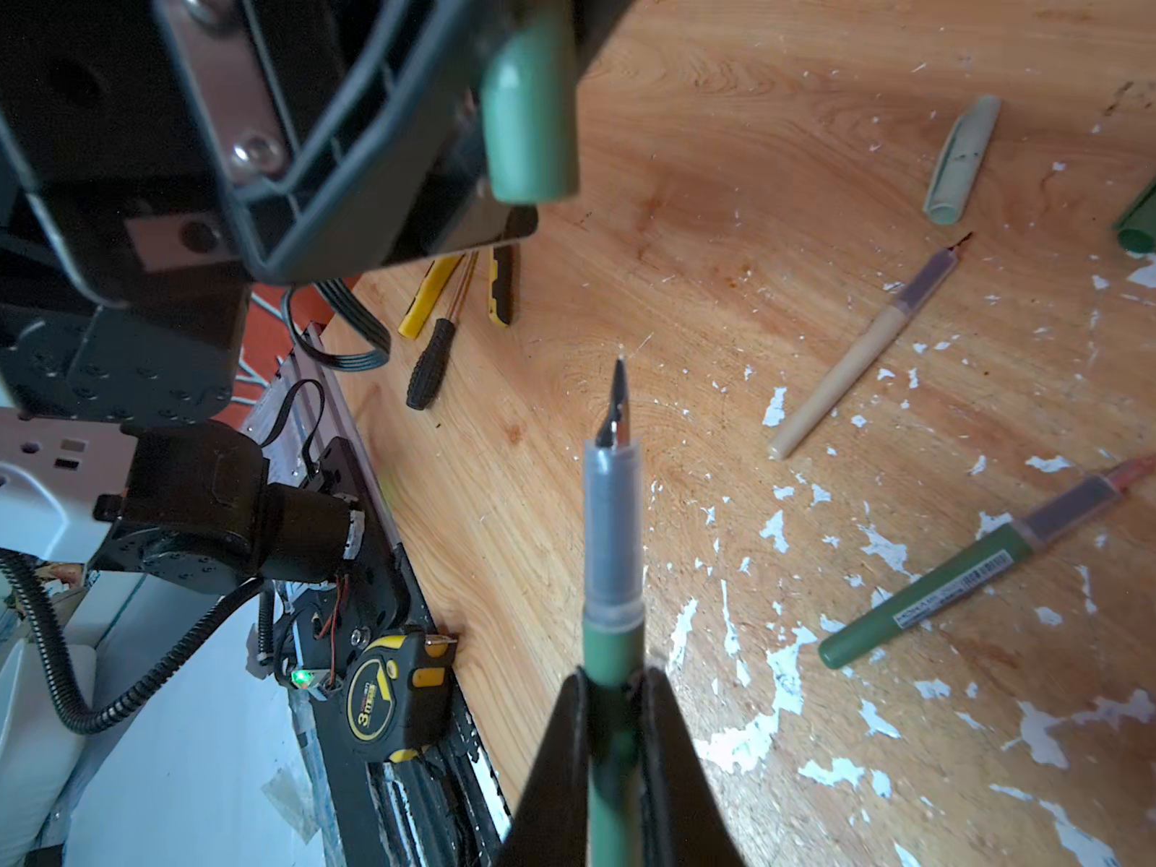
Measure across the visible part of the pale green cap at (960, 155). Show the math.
Actual size: about 6.1 cm
Edge pixels: (936, 223), (983, 96)
Size in pixels = sqrt((983 - 936)^2 + (223 - 96)^2) = 135 px
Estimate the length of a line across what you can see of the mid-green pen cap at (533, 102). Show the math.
Actual size: about 1.3 cm
Edge pixels: (480, 104), (576, 101)
Size in pixels = sqrt((576 - 480)^2 + (104 - 101)^2) = 96 px
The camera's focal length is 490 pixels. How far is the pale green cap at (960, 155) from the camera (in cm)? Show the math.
Distance from the camera = focal length * actual size / size in pixels = 490 * 6.1 / 135 = 22.1 cm
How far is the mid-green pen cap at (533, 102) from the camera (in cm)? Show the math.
Distance from the camera = focal length * actual size / size in pixels = 490 * 1.3 / 96 = 6.6 cm
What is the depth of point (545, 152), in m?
0.067
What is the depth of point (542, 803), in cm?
6.4
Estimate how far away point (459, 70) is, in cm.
6.4
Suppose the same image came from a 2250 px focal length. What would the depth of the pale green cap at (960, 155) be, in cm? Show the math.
Distance from the camera = focal length * actual size / size in pixels = 2250 * 6.1 / 135 = 101.7 cm
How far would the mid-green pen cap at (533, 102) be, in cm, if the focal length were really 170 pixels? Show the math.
Distance from the camera = focal length * actual size / size in pixels = 170 * 1.3 / 96 = 2.3 cm
